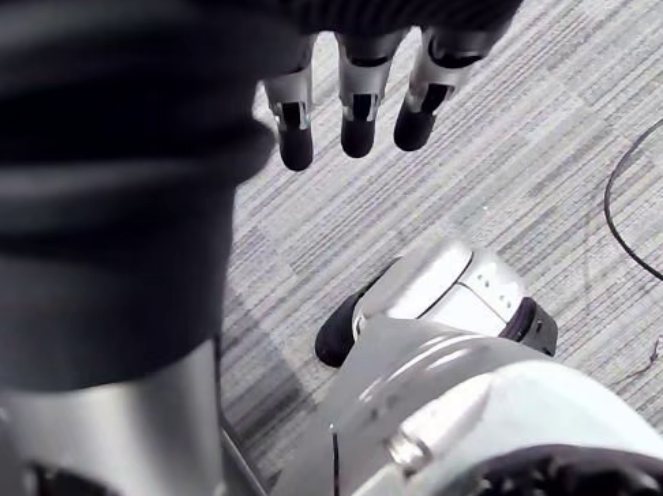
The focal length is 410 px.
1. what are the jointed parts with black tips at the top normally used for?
gripping and holding things
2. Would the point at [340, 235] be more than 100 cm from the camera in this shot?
no
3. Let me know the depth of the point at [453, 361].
16.7 cm
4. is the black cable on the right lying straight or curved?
curved
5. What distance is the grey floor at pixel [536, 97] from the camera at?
68.5 cm
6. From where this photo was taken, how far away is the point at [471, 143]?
68.7 cm
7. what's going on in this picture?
a view looking down past a robot's dark and silver arm, with three black-tipped fingers at the top, white and silver robot parts below, and a grey streaky floor with a black cable on it.
